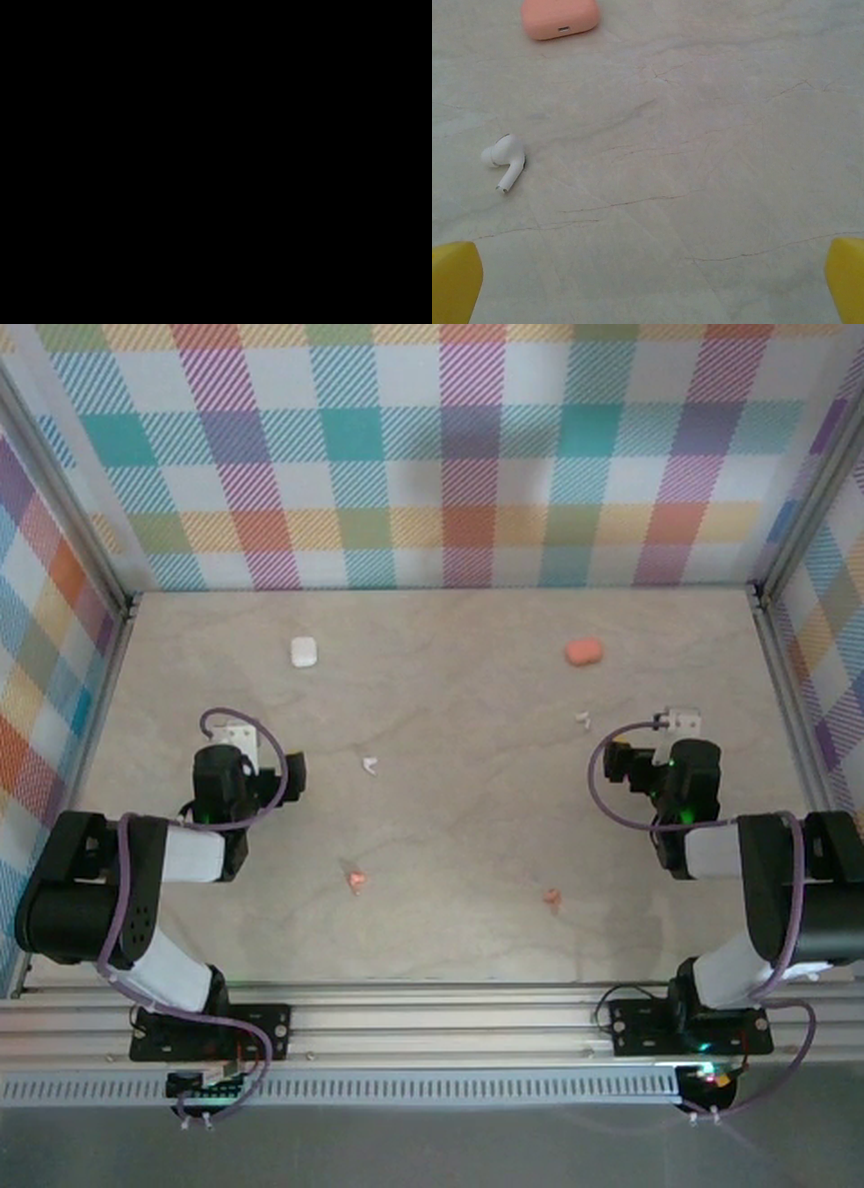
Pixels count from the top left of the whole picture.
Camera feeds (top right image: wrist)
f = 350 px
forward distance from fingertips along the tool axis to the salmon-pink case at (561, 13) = 20.3 centimetres
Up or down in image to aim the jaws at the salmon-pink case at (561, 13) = up
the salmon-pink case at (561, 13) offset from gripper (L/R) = left 6.7 centimetres
